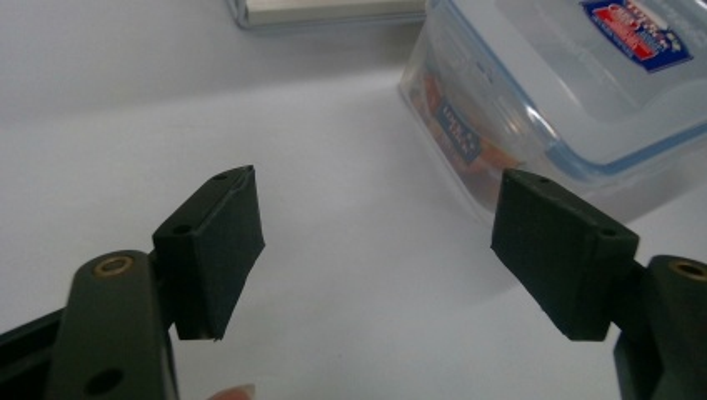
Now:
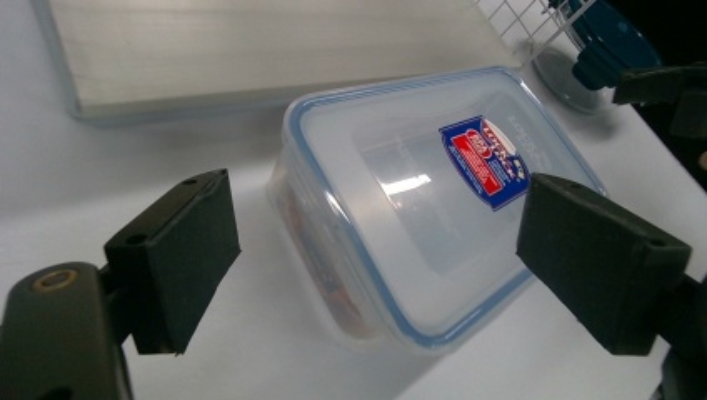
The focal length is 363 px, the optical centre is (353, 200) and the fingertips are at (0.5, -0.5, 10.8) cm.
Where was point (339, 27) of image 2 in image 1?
out of view
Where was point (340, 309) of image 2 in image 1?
[481, 177]
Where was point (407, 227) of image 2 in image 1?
[559, 75]
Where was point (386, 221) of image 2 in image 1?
[537, 68]
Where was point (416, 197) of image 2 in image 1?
[563, 54]
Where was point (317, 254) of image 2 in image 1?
[459, 122]
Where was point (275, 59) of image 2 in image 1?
out of view
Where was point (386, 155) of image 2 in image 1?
[529, 19]
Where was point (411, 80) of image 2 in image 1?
out of view
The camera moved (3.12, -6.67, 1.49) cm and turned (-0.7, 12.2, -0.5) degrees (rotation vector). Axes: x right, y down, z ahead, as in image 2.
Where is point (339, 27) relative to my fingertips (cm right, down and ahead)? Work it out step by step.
Same point in image 1: out of view, so can't triangulate
Depth by eye: about 28.4 cm
Right of the camera = (x - centre x) * depth / focal length = (339 - 353) * 28.4 / 363 = -1.1 cm
Down from the camera = (y - centre y) * depth / focal length = (27 - 200) * 28.4 / 363 = -13.5 cm
Offset = (right, down, depth) - fingertips = (-1.1, -13.5, 28.4) - (0.5, -0.5, 10.8) = (-1.6, -13.0, 17.6) cm
Is that point where the fingertips would close? no
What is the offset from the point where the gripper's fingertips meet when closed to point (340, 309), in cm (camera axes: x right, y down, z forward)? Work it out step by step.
Same point in image 1: (481, 177)
Lens distortion: small
Without the rotation = (481, 177) rotated by (0.7, -12.2, 0.5) degrees = (399, 175)
Disparity in y = 175 - 309 = -134 px
Pixels from centre = 175 - 200 = -25 px
Depth = (focal length * move down - pixels from centre * move ahead) / disparity = (363 * (-6.67) - (-25) * 1.49) / (-134) = (-2421.21 - (-37.25)) / (-134) = -2383.96 / (-134) = 17.8 cm
Right of the camera = (x - centre x) * depth / focal length = (340 - 353) * 17.8 / 363 = -0.6 cm
Down from the camera = (y - centre y) * depth / focal length = (309 - 200) * 17.8 / 363 = 5.3 cm
Offset = (right, down, depth) - fingertips = (-0.6, 5.3, 17.8) - (0.5, -0.5, 10.8) = (-1.1, 5.8, 7.0) cm
Is that point where the fingertips would close? no
